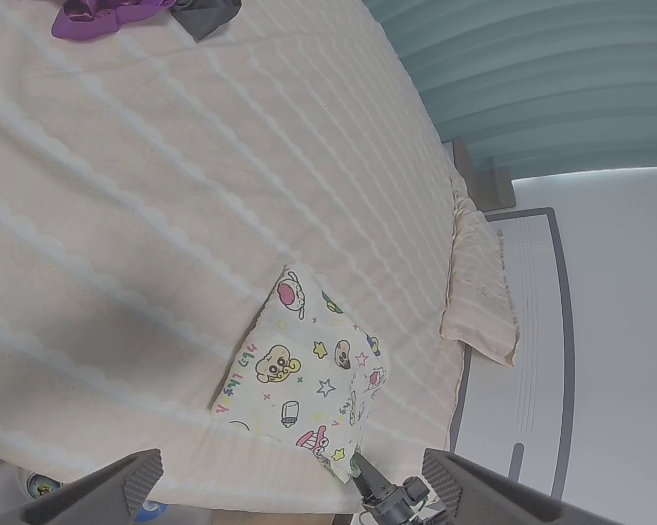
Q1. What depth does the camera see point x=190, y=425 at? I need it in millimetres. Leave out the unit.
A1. 226

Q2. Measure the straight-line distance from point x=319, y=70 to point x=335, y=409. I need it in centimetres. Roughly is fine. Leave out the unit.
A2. 61

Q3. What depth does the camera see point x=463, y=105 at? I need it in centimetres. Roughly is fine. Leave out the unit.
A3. 139

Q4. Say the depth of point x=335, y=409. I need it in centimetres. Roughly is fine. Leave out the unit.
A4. 33

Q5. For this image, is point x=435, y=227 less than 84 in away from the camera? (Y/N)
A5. Y

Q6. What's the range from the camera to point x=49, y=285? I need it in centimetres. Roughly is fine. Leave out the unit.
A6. 16

